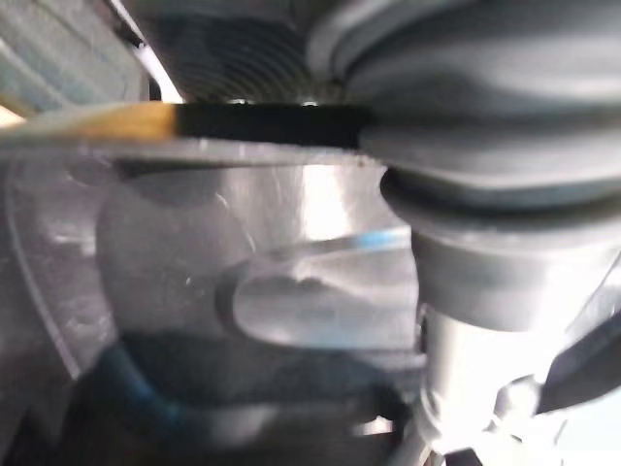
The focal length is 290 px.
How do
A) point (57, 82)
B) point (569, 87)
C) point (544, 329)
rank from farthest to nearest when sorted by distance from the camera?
point (57, 82) > point (544, 329) > point (569, 87)

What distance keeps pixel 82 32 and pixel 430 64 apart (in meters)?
0.439

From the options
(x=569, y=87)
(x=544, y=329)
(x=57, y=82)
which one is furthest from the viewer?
(x=57, y=82)

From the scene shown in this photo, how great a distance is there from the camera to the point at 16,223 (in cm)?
13.6

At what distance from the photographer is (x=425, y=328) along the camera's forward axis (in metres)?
0.071

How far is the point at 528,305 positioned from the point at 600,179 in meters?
0.024

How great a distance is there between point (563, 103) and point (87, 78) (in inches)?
17.75

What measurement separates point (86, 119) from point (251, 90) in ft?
0.129

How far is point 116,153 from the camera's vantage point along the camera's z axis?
65 millimetres

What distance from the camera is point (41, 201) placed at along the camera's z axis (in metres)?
0.133

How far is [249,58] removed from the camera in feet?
0.222

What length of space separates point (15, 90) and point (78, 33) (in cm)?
9.5

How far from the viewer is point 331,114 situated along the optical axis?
70 millimetres

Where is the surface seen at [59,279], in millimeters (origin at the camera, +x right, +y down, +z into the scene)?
(-143, 20, 161)

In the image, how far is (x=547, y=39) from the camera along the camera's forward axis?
0.103ft

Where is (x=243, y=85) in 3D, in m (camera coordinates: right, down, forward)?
(-0.020, -0.041, 0.077)

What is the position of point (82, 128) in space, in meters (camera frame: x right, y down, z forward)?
(-0.052, -0.025, 0.064)

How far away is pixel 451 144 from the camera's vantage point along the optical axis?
43 mm

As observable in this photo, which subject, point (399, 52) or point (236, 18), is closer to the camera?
point (399, 52)

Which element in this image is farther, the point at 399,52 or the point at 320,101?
the point at 320,101

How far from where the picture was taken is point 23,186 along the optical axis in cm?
12.5

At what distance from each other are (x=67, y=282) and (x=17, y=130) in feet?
0.432

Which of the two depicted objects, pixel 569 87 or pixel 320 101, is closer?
pixel 569 87
